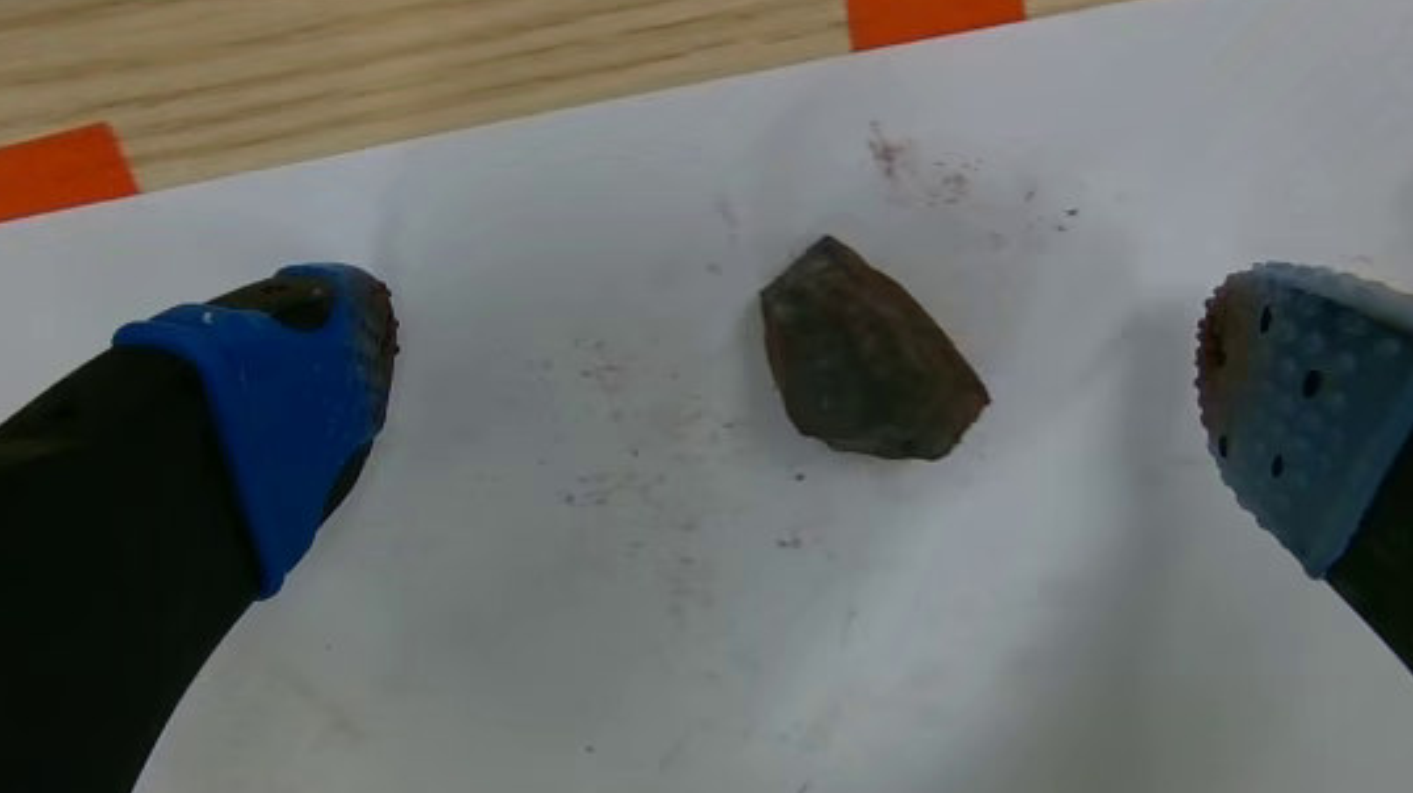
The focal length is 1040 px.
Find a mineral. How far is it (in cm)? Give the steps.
Position in the image: (865, 355)
Endpoints: (772, 280), (944, 453)
Span in the image = sqrt((944 - 772)^2 + (453 - 280)^2) = 244 px
Actual span ≈ 2.7 cm
Depth = focal length * actual span / span in the image = 1040 * 2.7 / 244 = 11.5 cm
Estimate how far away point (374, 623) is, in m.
0.132
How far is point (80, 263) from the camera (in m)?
0.117
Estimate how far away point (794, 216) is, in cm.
11.9
